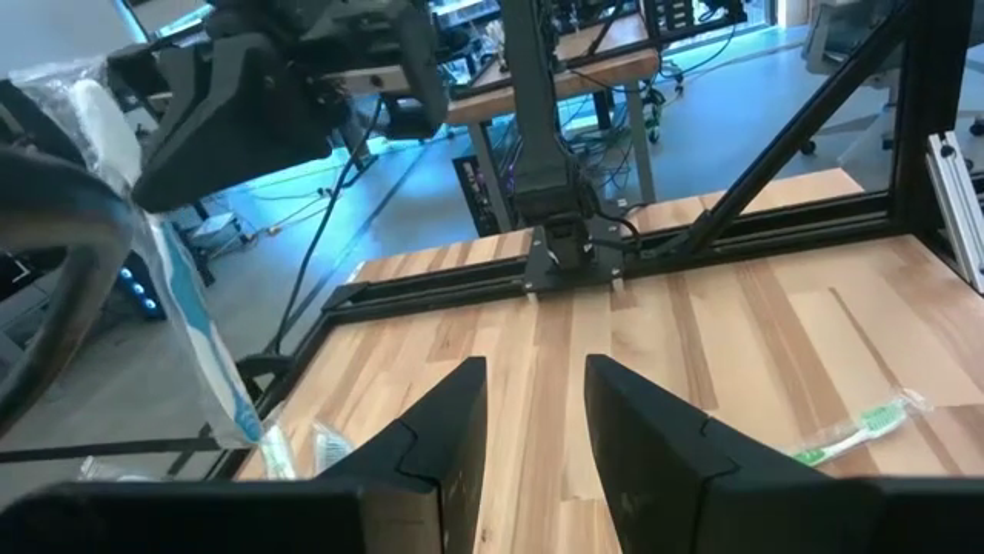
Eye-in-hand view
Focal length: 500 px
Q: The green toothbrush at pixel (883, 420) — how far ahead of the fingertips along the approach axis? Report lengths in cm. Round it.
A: About 21 centimeters along the axis.
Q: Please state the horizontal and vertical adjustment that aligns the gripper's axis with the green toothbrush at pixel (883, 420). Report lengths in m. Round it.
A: The alignment correction needed for the green toothbrush at pixel (883, 420) in gripper coordinates is 0.27 meters to the right and 0.16 meters down.
